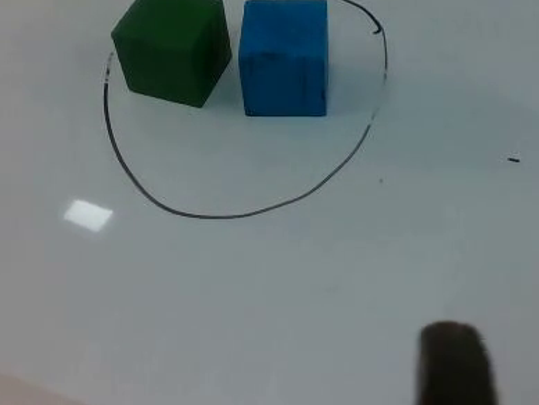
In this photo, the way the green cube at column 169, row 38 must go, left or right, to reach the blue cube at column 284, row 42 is right.
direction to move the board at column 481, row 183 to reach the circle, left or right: left
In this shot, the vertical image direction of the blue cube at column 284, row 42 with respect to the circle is up.
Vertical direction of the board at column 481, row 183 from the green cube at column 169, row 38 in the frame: down
